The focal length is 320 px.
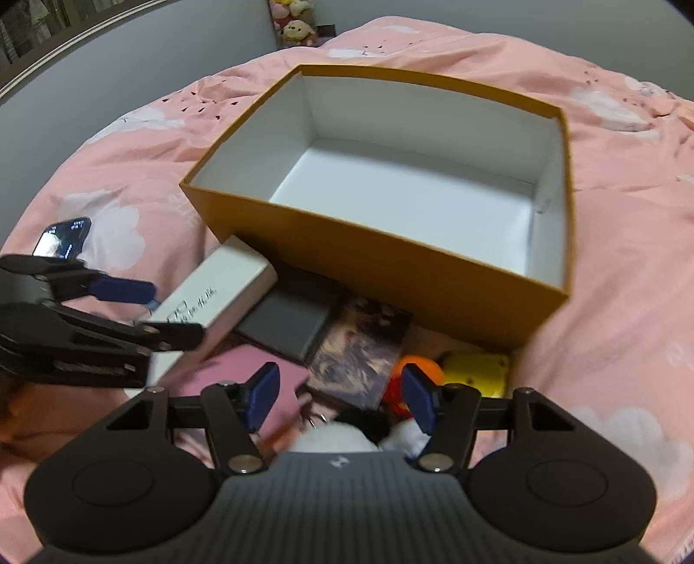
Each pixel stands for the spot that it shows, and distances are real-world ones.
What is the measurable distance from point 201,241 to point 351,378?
19.0cm

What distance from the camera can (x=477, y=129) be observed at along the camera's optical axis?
293 millimetres

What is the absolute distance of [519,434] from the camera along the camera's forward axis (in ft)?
0.200

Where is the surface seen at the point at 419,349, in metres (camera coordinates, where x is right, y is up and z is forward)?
(0.064, -0.047, 0.255)

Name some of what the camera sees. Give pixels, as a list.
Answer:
- white plush [334, 437]

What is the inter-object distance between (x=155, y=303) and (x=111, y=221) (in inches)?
4.05

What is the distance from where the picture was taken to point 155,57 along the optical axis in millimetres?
991

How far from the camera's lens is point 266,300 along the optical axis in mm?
261

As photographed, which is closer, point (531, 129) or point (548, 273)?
point (548, 273)

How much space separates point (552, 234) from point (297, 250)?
20.5 centimetres

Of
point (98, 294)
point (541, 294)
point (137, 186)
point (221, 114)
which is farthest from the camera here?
point (221, 114)

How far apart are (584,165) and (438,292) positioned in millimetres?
326

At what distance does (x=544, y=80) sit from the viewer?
1.305ft

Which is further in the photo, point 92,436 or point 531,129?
point 531,129

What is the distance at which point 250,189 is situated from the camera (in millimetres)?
318

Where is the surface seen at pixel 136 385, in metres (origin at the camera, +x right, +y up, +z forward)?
(-0.111, -0.051, 0.146)

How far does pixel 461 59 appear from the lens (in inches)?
17.45
